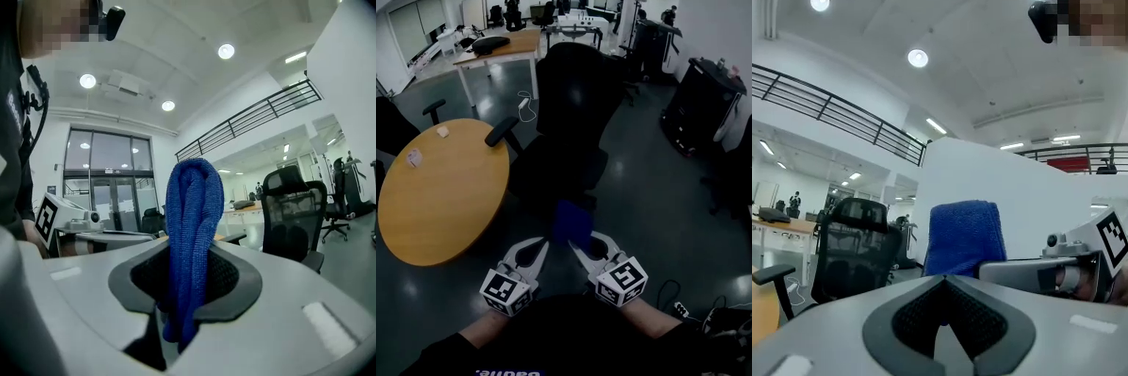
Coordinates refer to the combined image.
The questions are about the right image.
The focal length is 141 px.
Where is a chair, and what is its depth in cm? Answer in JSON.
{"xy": [859, 244], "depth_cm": 76.9}
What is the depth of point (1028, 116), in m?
4.66
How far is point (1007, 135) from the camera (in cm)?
620.4
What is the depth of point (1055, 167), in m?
2.98
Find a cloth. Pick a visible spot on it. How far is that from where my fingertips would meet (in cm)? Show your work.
Where the fingertips would meet: pixel (953, 272), depth ≈ 11.0 cm
Cloth: pixel (965, 236), depth ≈ 14.9 cm
Ahead = object depth - fingertip depth = 14.9 - 11.0 = 3.9 cm
Right of the fingertips ≈ 1.5 cm
Down from the fingertips ≈ -2.1 cm
Distance = sqrt(ahead^2 + right^2 + down^2) = sqrt(3.9^2 + 1.5^2 + (-2.1)^2) = 4.7 cm
